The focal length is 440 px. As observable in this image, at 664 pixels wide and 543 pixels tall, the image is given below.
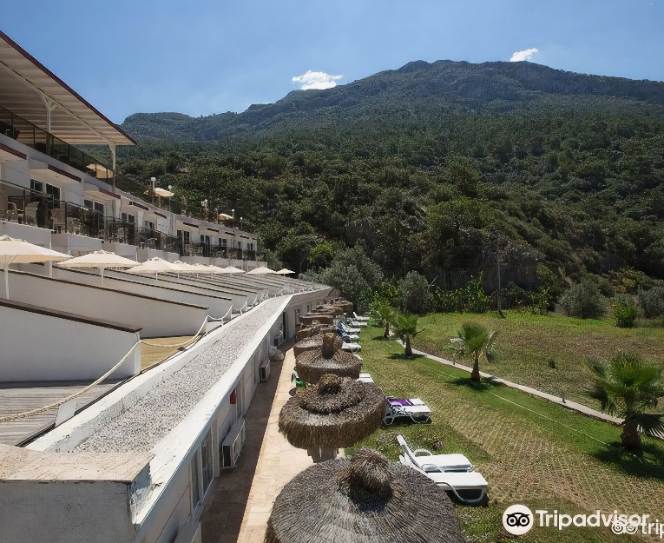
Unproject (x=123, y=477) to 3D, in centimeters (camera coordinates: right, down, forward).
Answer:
(-126, 124, 264)

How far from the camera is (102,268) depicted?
1166cm

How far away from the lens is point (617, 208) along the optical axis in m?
70.1

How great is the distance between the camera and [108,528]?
2623 mm

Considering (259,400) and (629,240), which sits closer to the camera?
(259,400)

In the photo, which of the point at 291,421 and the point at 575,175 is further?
the point at 575,175

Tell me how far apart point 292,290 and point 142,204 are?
922 centimetres

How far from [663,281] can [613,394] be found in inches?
2229

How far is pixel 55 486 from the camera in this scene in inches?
103

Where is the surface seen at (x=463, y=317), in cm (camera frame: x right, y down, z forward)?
(1215, 423, 4048)

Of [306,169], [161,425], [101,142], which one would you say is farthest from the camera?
[306,169]

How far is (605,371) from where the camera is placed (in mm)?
13624

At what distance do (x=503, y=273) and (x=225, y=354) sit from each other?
49.5 metres

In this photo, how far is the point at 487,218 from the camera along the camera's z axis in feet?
189

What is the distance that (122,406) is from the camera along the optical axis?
17.2 feet

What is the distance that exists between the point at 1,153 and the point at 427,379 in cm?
1741

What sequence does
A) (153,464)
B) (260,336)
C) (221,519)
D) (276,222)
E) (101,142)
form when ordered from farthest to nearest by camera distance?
(276,222), (101,142), (260,336), (221,519), (153,464)

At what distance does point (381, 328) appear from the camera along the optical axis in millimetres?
35029

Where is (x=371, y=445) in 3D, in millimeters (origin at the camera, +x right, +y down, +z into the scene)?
(1090, 4848, 12269)

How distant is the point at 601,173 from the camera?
249 feet

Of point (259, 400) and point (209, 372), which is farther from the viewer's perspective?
point (259, 400)

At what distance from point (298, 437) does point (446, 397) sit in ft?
33.3

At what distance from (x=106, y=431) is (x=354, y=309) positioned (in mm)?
39038
